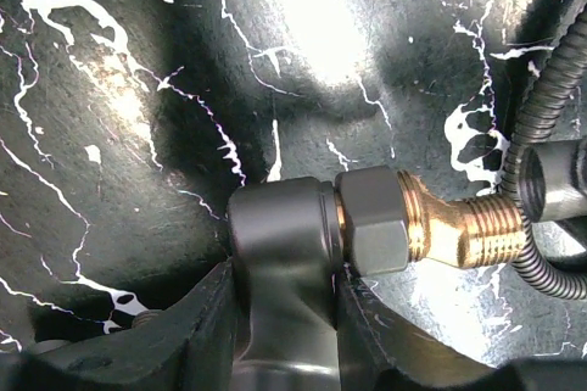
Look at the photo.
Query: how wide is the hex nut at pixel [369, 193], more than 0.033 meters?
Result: no
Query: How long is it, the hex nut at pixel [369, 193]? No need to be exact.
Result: 3 centimeters
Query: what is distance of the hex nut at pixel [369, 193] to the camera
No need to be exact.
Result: 12 centimeters
